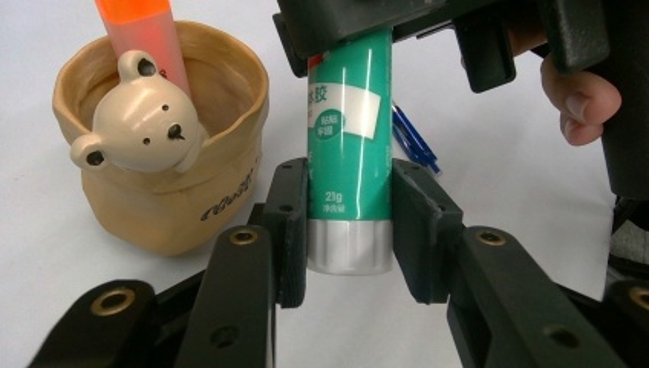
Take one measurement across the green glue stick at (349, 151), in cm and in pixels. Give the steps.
Physical span ≈ 2.3 cm
Edges: (308, 151), (391, 151)
Apparent span = 391 - 308 = 83 px
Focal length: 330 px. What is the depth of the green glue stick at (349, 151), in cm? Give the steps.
Distance = focal length * physical span / apparent span = 330 * 2.3 / 83 = 9.1 cm
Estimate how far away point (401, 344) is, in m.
0.175
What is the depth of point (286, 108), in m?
0.239
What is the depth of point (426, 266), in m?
0.077
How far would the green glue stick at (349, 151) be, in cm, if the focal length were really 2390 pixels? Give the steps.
Distance = focal length * physical span / apparent span = 2390 * 2.3 / 83 = 66.2 cm
